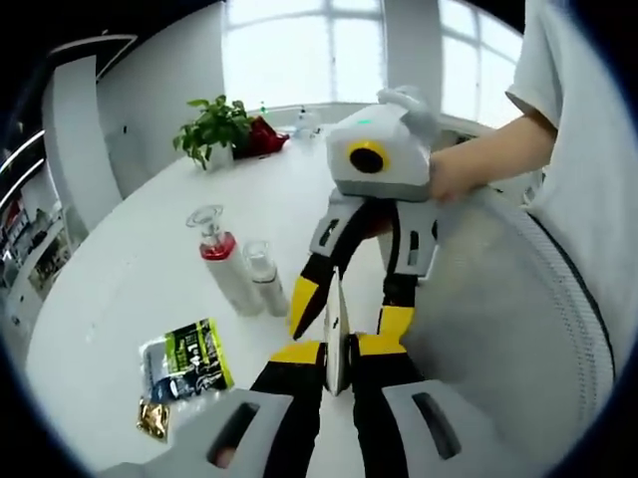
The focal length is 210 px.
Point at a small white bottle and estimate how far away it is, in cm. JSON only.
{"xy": [262, 266], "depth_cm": 22.3}
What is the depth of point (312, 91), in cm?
189.0
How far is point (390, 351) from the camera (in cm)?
8.0
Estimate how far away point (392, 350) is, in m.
0.08
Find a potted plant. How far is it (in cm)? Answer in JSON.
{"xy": [220, 129], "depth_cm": 70.8}
